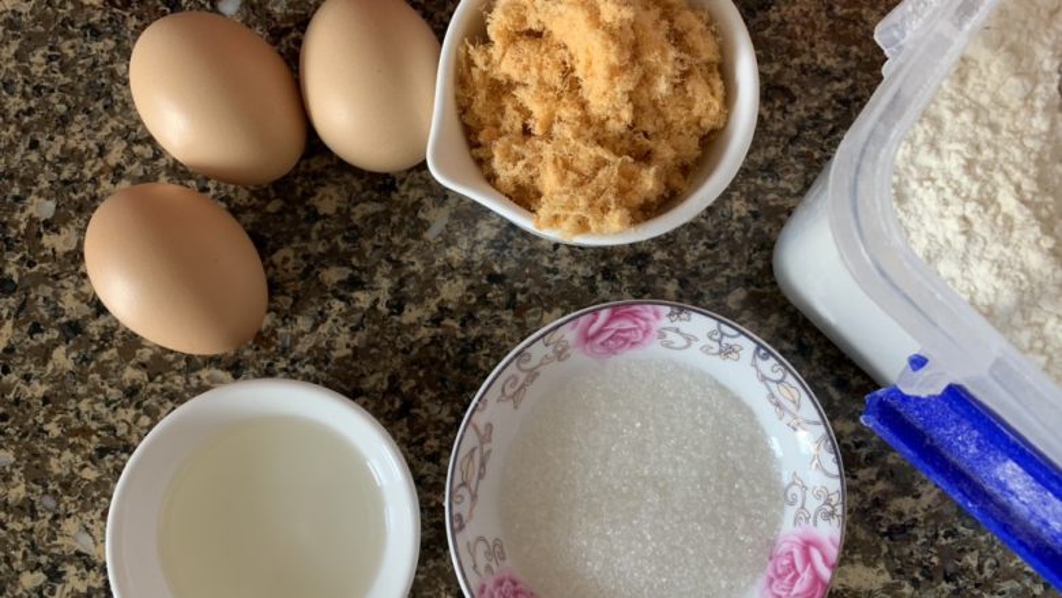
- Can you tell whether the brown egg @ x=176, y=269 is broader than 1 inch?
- Yes.
